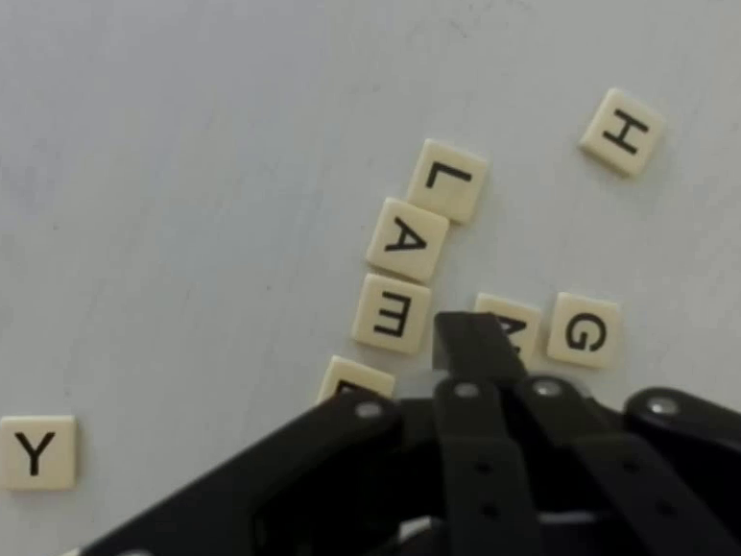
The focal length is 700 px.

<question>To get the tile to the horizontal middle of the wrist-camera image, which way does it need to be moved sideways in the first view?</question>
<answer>left</answer>
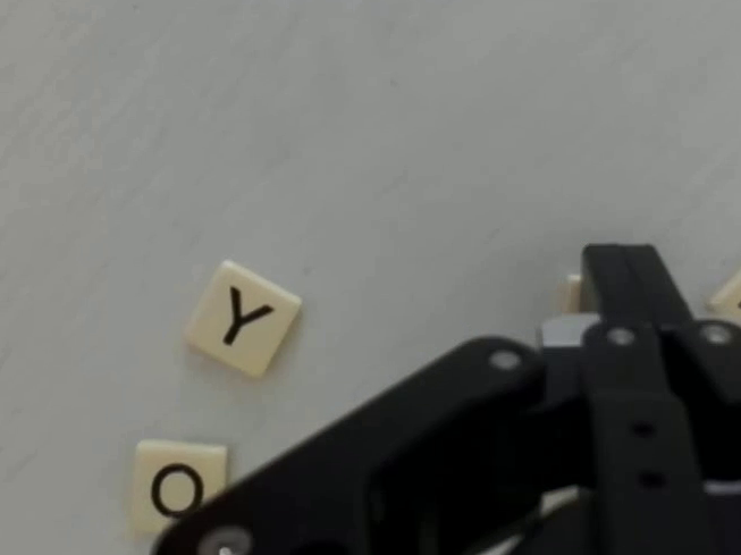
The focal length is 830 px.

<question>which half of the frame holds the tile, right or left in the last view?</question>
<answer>left</answer>
